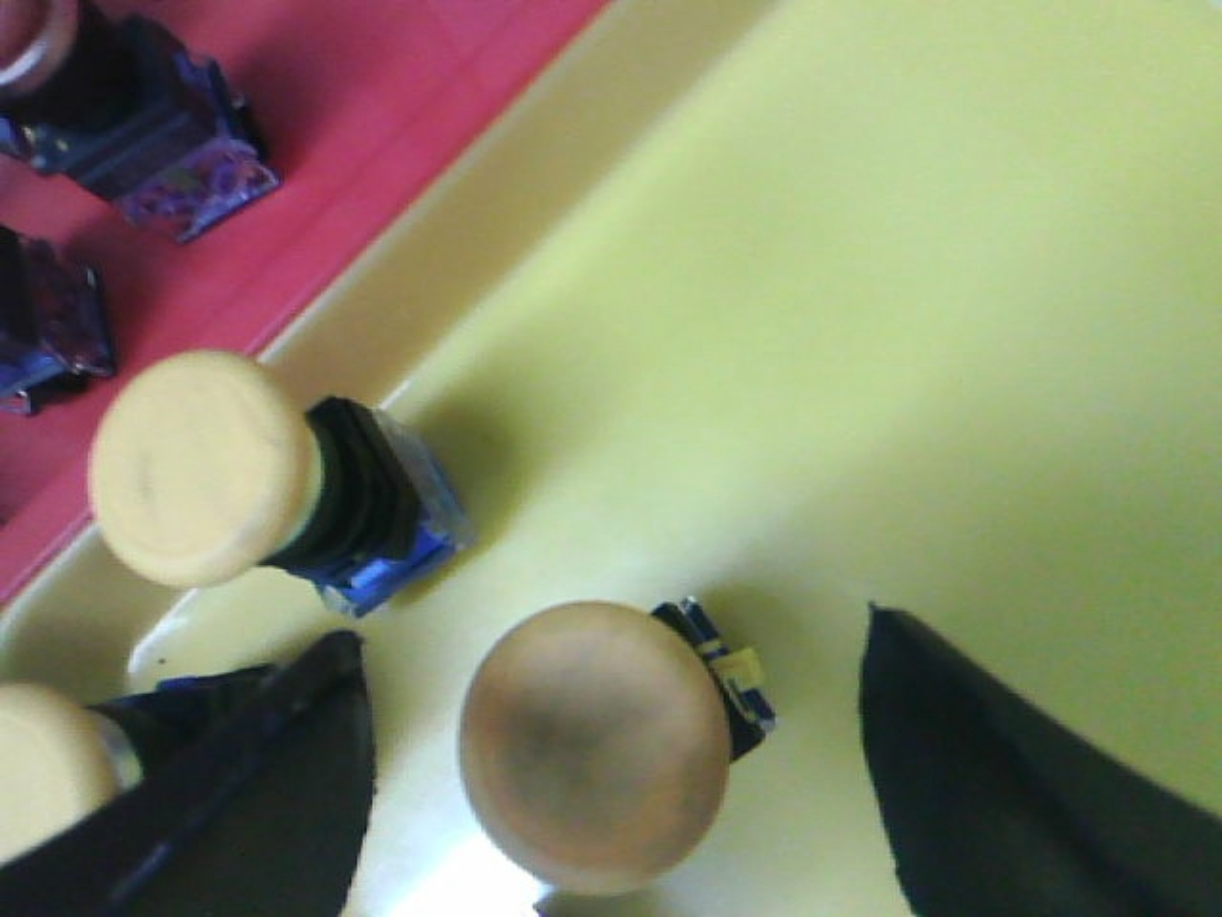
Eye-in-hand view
Q: If this photo were printed across a two-page spread, which page would the yellow tray @ x=812, y=310 be on, right or left?
A: right
Q: Sliding the yellow tray @ x=812, y=310 straight sideways out of the frame, which way is the longer trip, left or right?
A: left
Q: If the red tray @ x=371, y=96 were pushed sideways toward the image's nearest edge, would it go right or left?
A: left
Q: Suppose a robot must pull the red tray @ x=371, y=96, not push it, so it ends up further off-centre in the image. Which side of the red tray @ x=371, y=96 should the gripper hold, left or right?
A: left
